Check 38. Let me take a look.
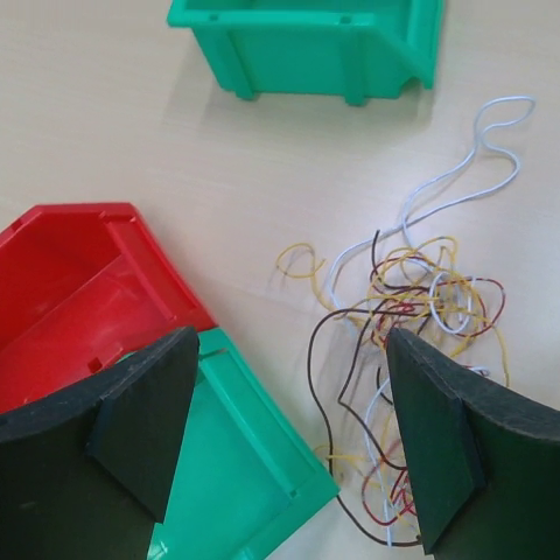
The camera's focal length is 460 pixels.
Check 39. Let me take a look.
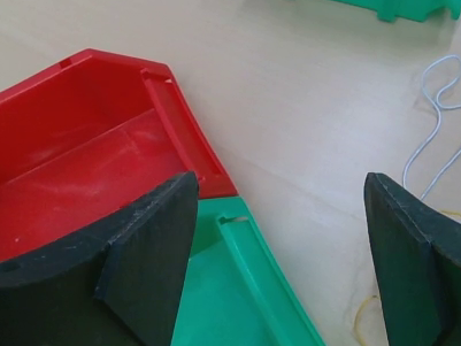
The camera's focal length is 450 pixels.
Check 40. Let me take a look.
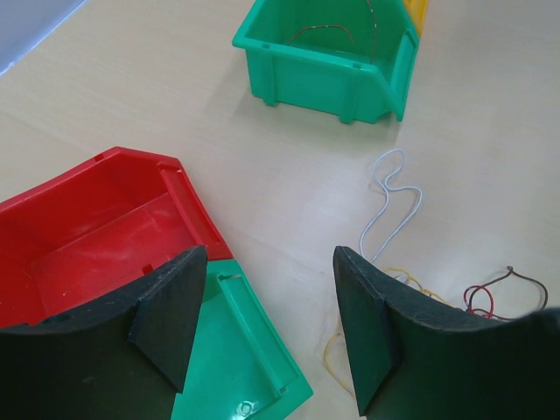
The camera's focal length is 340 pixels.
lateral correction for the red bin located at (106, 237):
left
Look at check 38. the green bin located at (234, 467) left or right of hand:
left
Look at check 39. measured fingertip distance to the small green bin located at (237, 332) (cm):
17.5
